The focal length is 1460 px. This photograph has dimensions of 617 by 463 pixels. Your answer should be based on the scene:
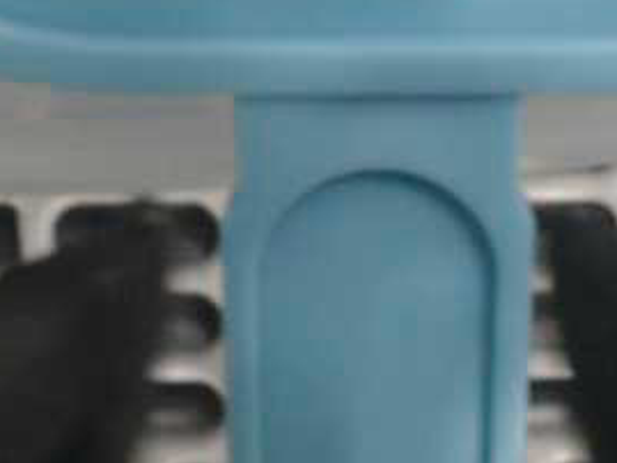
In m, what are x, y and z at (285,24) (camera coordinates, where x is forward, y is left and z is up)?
(0.112, 0.002, 0.016)

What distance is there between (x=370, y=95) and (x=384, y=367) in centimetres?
2.4

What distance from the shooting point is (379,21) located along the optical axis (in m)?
0.111

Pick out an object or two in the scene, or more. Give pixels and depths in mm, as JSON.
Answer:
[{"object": "thin blue handle", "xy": [375, 402], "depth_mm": 125}]

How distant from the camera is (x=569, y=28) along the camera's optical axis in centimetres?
11.0

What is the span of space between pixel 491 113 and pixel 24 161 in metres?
0.040

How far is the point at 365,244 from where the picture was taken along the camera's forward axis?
119 mm

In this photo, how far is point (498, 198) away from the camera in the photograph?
4.59 inches

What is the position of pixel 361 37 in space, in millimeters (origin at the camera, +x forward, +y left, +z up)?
(111, -4, 15)

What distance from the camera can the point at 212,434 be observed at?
0.223 meters

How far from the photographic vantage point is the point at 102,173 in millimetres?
124

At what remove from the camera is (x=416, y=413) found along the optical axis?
125 mm

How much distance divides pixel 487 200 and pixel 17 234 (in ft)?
0.369

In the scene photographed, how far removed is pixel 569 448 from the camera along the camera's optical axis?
22.0 centimetres
